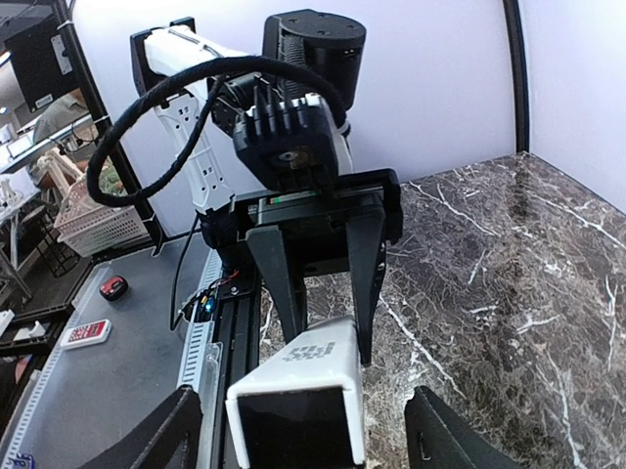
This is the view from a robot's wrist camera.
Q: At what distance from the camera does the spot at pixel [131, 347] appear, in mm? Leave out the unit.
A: 526
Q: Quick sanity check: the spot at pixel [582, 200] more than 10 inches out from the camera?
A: yes
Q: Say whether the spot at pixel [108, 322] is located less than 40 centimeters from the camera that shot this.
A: no
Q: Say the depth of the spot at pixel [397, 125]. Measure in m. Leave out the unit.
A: 0.746
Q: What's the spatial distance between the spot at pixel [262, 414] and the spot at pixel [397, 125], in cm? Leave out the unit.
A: 77.7
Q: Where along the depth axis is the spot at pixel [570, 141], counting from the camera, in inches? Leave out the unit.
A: 22.8
